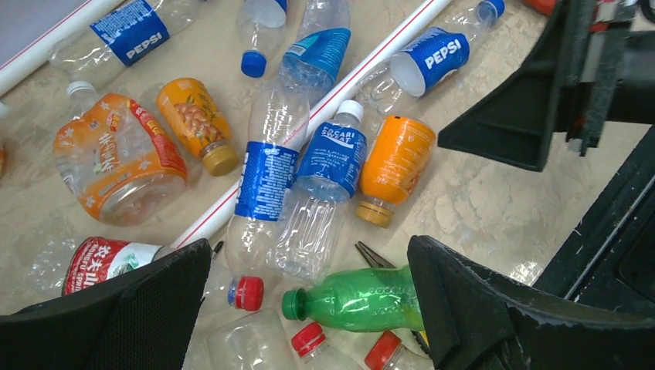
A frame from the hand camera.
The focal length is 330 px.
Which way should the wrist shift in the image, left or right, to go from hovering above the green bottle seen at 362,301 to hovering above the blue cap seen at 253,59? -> Left
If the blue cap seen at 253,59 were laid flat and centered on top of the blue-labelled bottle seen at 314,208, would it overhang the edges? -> No
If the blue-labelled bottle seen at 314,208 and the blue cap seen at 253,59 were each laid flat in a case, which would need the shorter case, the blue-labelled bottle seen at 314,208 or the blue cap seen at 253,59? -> The blue cap
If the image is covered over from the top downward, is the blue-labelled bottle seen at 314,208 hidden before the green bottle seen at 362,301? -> Yes
